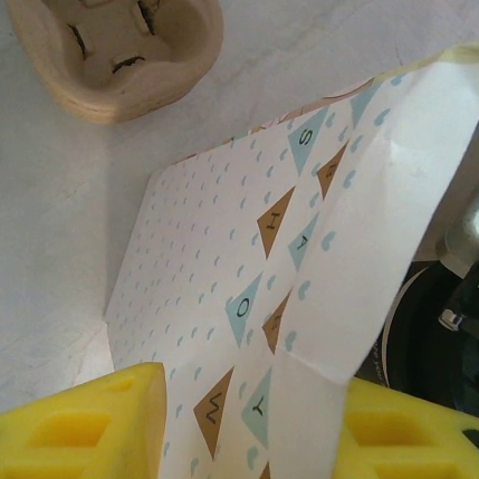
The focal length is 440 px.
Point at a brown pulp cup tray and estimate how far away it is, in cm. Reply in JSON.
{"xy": [120, 28], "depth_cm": 26.8}
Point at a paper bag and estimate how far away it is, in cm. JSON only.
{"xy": [276, 240], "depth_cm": 10.3}
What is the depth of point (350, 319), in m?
0.063
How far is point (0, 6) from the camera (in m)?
0.281
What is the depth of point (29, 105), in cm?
28.8
